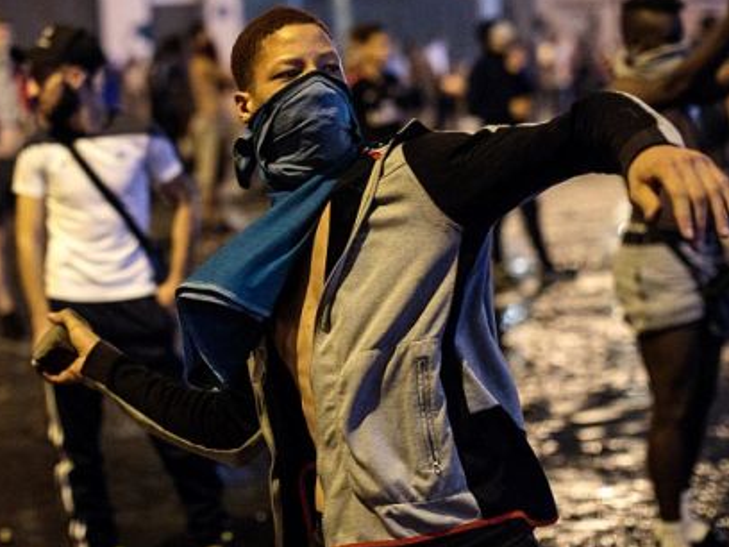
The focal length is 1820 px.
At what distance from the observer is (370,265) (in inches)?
133

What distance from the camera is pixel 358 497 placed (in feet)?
11.3

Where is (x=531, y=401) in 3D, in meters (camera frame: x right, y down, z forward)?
(0.90, 0.69, 9.82)

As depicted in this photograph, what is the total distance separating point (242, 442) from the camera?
3816 mm

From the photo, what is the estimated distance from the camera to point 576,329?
39.7ft

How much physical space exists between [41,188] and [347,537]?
148 inches

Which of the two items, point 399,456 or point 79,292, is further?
point 79,292

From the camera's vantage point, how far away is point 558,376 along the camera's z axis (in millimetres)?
10499

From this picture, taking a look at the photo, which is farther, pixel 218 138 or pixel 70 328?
pixel 218 138

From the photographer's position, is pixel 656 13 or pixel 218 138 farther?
pixel 218 138

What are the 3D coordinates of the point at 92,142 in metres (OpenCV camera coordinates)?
(-1.03, -0.50, 6.87)

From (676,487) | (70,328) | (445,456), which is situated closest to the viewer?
(445,456)

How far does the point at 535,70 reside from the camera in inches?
1633

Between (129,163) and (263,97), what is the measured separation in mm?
3474

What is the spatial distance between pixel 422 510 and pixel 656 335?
126 inches

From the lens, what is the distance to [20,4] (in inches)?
1692

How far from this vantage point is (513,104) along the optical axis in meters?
14.3

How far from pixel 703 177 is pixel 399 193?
719mm

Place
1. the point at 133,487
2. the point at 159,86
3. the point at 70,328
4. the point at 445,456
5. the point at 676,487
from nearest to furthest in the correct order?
the point at 445,456, the point at 70,328, the point at 676,487, the point at 133,487, the point at 159,86

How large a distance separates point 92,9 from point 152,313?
37355mm

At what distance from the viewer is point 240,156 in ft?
11.8

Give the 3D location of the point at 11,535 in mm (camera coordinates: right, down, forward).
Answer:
(-1470, 1090, 7571)

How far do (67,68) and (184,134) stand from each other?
1035 centimetres
